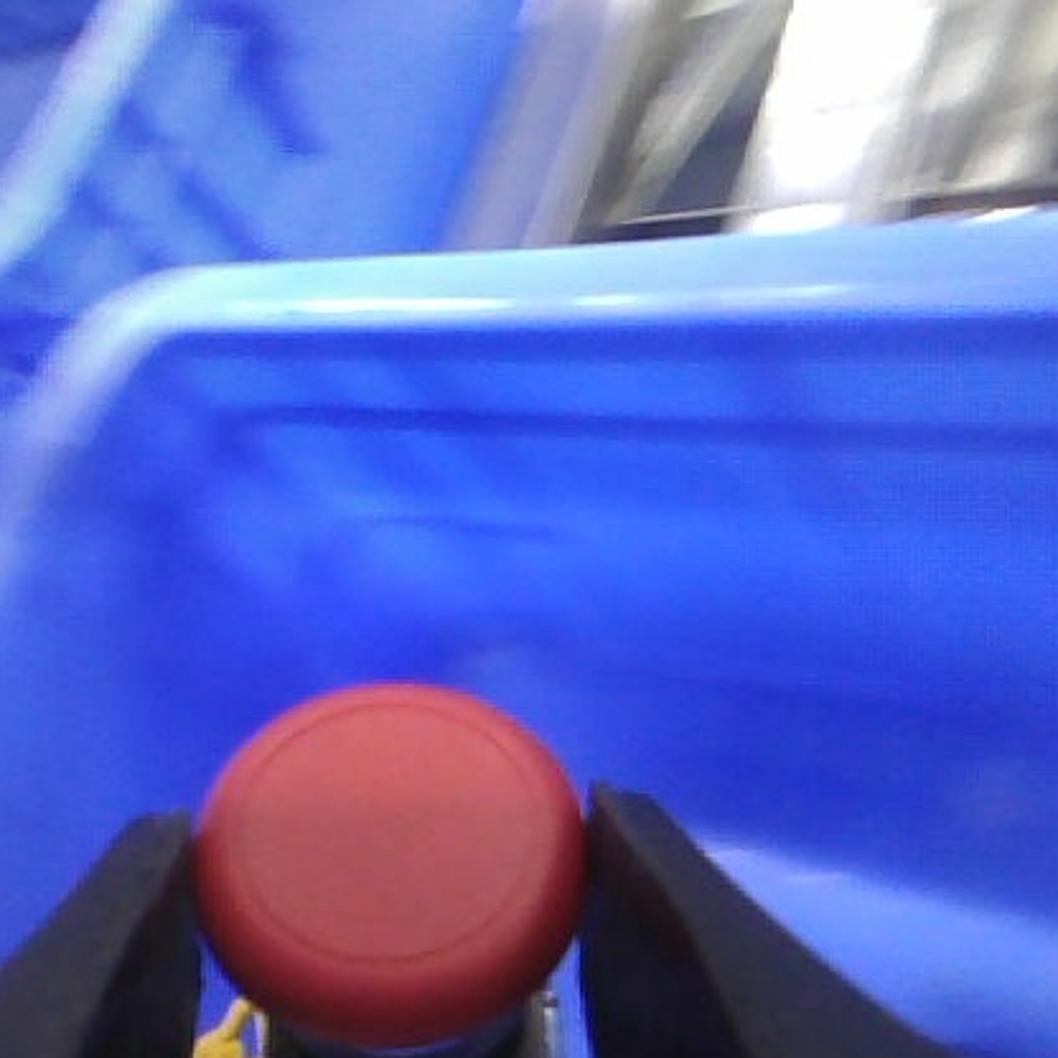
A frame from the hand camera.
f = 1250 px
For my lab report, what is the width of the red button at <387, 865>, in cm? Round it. 3 centimeters
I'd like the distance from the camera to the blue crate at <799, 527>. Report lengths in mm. 233 millimeters
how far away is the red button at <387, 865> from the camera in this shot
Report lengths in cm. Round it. 11 centimeters
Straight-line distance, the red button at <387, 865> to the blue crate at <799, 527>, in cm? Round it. 15 centimeters
